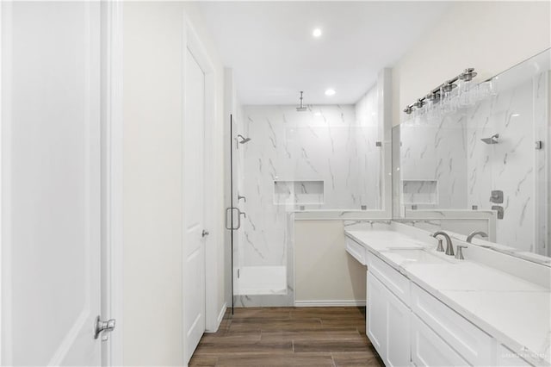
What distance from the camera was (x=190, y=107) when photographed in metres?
2.28

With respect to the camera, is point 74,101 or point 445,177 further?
point 445,177

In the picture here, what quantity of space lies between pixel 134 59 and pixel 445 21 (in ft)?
7.67

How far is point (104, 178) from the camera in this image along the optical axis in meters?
0.98

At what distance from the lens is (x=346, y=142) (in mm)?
3477

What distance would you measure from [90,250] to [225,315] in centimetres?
249

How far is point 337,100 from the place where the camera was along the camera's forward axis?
4.55m

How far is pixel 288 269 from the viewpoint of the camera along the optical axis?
3.37 m

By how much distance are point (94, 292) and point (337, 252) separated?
2.77m

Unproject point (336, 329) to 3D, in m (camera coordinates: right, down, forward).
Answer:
(0.56, 1.34, 2.78)

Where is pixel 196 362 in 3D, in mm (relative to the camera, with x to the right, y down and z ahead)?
(-583, 1323, 2238)

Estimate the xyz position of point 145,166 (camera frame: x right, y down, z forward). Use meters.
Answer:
(-0.56, -0.07, 1.31)

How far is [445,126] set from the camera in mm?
2355

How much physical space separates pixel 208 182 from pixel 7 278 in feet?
7.06

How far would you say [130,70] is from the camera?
1171 millimetres

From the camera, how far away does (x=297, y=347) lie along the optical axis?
2.45 m

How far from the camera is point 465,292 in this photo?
1324 millimetres

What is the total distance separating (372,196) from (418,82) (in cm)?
127

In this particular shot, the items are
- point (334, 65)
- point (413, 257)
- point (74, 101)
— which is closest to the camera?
point (74, 101)

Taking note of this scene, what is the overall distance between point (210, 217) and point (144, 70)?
1.58 meters

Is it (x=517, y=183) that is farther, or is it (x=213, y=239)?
(x=213, y=239)

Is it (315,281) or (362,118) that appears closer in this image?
(315,281)

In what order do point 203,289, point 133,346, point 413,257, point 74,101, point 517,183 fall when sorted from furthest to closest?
point 203,289
point 413,257
point 517,183
point 133,346
point 74,101
